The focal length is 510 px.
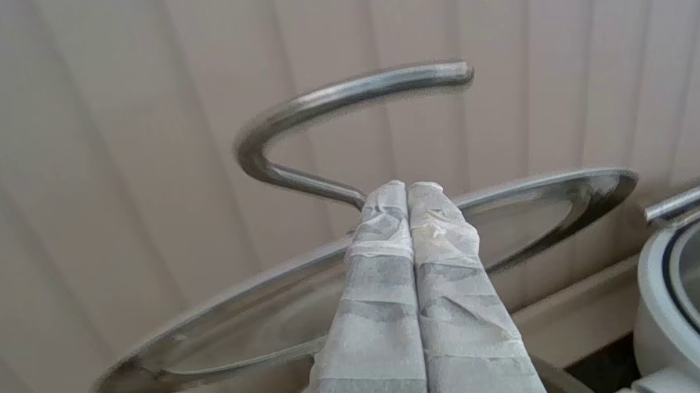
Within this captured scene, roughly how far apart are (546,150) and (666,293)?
0.185 m

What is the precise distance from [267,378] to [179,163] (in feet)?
0.844

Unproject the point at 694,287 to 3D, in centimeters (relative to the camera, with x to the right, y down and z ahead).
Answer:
(38.1, 10.1, 54.6)

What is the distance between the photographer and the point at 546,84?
1.677 feet

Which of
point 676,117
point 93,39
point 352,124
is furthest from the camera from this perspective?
point 676,117

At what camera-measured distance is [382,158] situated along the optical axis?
476mm

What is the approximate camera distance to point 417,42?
44.1cm

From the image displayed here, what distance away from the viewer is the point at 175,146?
40.0 cm

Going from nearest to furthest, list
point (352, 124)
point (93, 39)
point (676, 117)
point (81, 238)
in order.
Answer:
point (93, 39)
point (81, 238)
point (352, 124)
point (676, 117)

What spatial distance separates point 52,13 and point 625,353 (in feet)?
2.074

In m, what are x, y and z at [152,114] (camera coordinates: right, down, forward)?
(-0.144, -0.060, 0.383)

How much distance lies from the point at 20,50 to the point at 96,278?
0.591 feet

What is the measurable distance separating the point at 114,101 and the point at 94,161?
4.8cm

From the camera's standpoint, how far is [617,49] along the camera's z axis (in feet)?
1.725

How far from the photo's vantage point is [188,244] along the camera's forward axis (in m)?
0.438

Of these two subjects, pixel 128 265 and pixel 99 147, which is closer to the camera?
pixel 99 147

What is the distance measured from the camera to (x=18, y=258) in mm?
389

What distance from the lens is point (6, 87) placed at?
1.122 ft

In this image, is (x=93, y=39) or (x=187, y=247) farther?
(x=187, y=247)

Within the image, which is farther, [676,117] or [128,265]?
[676,117]

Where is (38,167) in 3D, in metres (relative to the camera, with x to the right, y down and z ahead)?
(-0.220, -0.020, 0.369)

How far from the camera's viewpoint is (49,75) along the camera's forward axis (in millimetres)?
348

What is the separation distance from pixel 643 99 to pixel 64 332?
2.062ft
